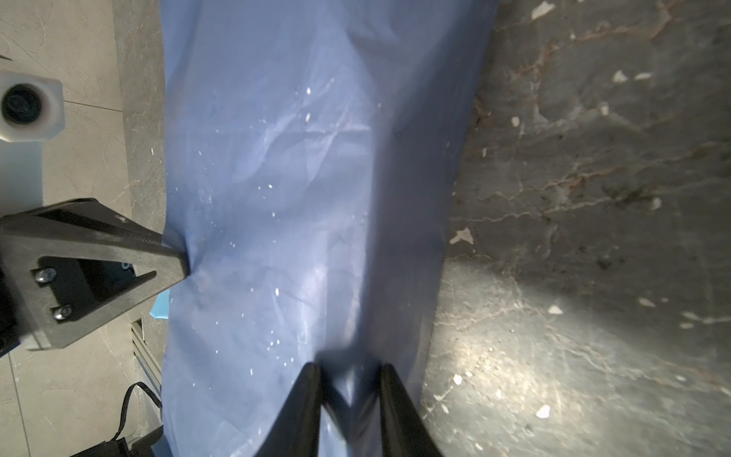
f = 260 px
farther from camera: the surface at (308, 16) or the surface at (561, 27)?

That's the surface at (561, 27).

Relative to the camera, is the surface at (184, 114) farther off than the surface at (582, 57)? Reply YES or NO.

YES

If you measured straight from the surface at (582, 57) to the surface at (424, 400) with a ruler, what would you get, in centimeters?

About 16.8cm, straight-line.

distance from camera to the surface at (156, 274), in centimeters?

It's about 14.5cm away.

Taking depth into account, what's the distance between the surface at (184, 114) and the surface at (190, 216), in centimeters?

About 4.9cm apart.

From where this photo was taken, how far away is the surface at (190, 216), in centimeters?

Estimated at 14.2cm.

